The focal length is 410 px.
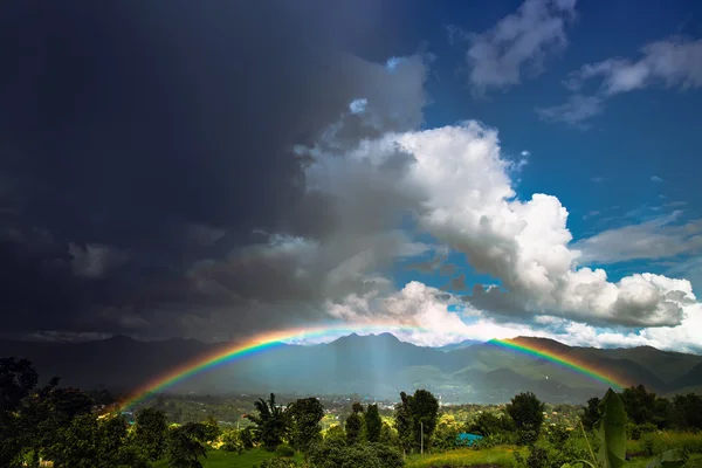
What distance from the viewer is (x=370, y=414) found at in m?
54.7

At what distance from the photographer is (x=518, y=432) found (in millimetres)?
51938

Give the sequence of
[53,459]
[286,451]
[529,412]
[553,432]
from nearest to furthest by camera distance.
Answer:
1. [53,459]
2. [553,432]
3. [286,451]
4. [529,412]

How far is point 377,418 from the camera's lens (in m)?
54.5

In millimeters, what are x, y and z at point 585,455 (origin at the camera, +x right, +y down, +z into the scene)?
(13300, 12570, 22984)

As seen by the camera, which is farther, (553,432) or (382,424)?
(382,424)

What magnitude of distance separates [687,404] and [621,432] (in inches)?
2062

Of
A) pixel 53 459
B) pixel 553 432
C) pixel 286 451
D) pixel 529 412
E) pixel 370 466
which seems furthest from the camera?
pixel 529 412

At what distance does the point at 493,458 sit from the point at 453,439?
68.1 ft

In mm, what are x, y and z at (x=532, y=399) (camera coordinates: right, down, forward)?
(27095, 24656, 60375)

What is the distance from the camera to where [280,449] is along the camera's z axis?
4959cm

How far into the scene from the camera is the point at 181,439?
70.4ft

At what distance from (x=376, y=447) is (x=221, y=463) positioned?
23.8 metres

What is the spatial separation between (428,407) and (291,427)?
1774 centimetres

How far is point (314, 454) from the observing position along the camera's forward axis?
22.2 m

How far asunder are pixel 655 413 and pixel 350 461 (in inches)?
1920

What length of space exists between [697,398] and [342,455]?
154ft

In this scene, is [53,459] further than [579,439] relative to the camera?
No

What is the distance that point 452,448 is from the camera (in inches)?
2013

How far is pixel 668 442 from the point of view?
2822 centimetres

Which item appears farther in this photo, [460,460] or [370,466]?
[460,460]

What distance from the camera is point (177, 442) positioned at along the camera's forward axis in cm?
2144

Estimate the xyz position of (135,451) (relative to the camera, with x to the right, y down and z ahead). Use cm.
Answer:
(-959, 964, 1802)
